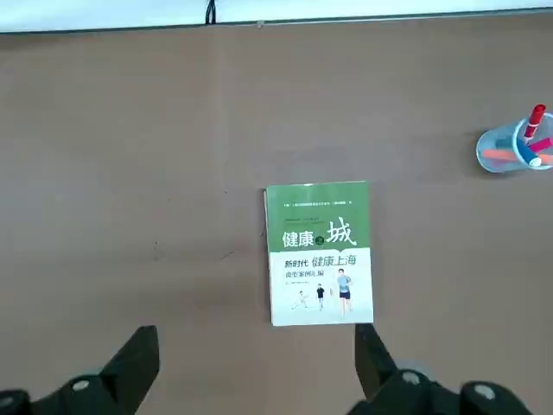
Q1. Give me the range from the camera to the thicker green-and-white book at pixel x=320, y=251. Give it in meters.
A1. The camera is 0.571 m from the thicker green-and-white book at pixel x=320, y=251.

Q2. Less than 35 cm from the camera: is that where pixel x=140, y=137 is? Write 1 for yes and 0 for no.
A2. 0

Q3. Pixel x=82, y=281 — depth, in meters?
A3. Approximately 0.602 m.

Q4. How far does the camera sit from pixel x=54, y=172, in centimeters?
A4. It's 60.0 cm away.

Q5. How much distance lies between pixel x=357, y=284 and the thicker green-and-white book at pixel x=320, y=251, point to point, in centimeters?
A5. Best guess: 8.6 cm.

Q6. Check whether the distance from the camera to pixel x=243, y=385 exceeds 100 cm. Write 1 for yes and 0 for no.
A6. 0

